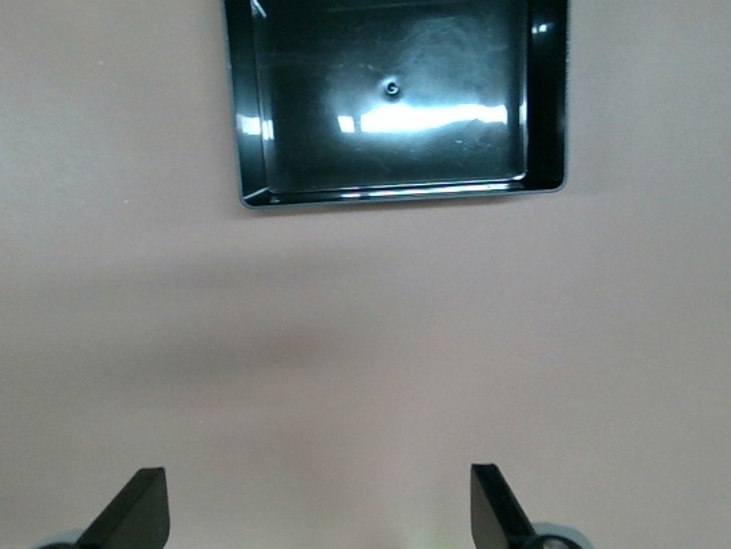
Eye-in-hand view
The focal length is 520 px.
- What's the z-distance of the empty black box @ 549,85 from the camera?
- It's 53.7 centimetres away.
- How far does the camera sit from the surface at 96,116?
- Depth: 58.3 centimetres.
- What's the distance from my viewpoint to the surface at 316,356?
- It's 63.9 centimetres away.
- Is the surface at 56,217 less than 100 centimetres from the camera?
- yes
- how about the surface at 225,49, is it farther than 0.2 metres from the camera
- yes
